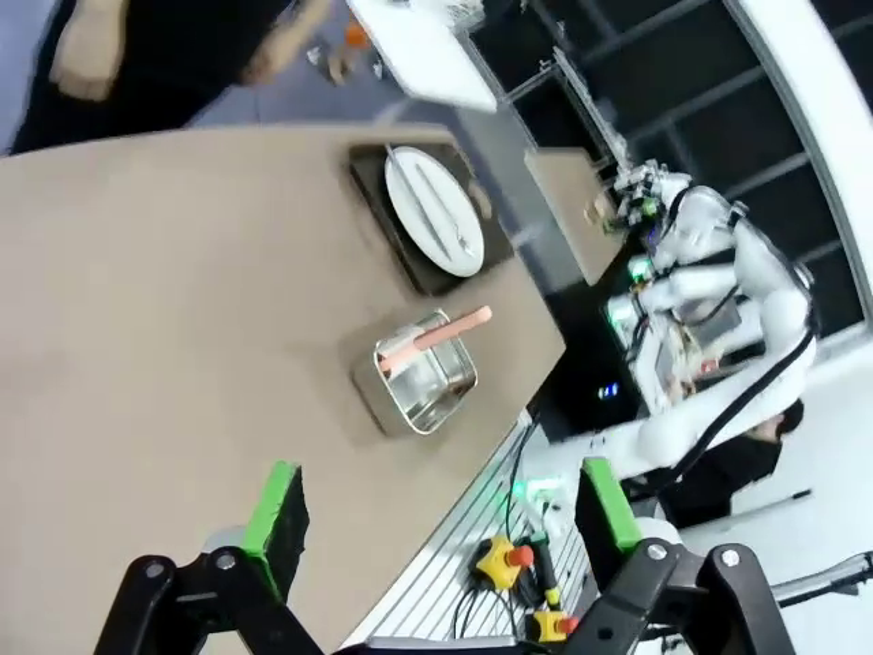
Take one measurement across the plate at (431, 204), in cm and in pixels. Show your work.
Physical size ≈ 26.5 cm
Edges: (393, 150), (477, 271)
Size in pixels = √((477 − 393)² + (271 − 150)²) = 147 px
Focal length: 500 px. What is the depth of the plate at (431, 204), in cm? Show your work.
Distance = focal length × physical size ÷ size in pixels = 500 × 26.5 ÷ 147 = 90.1 cm
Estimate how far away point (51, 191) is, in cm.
36.6
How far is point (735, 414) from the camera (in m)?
0.741
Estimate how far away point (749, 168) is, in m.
3.380
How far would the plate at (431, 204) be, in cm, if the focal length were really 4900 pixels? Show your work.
Distance = focal length × physical size ÷ size in pixels = 4900 × 26.5 ÷ 147 = 883.3 cm
